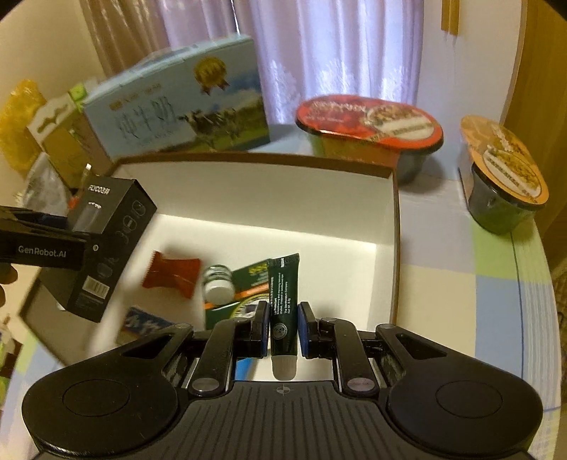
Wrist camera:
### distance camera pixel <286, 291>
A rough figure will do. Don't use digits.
Twelve centimetres

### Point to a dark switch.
Not in frame

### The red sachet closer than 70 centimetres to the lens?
Yep

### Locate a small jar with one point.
<218, 283>

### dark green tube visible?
Yep

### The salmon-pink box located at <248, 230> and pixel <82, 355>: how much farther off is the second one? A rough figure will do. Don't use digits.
Not visible

